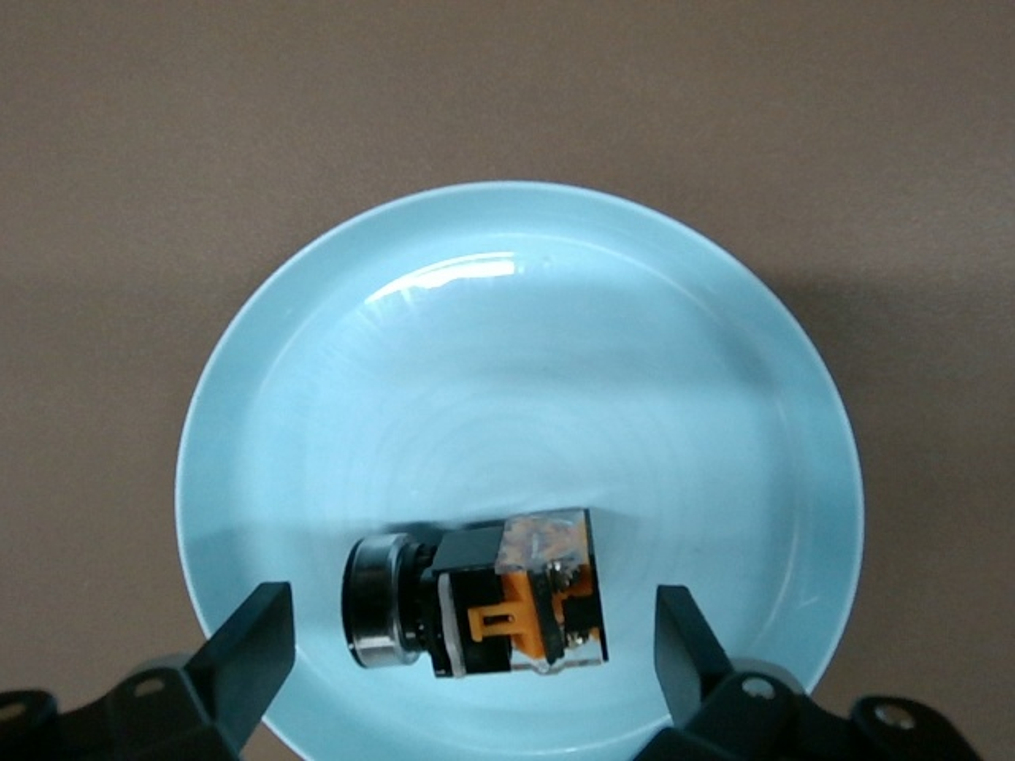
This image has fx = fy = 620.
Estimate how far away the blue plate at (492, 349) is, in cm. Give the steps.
True size ≈ 17.9 cm
Edges: (178, 471), (858, 471)
Apparent size = 858 − 178 = 680 px
Distance = focal length × true size / apparent size = 620 × 17.9 / 680 = 16.3 cm
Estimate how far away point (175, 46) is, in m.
0.169
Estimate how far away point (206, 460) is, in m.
0.170
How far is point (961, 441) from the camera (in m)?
0.171
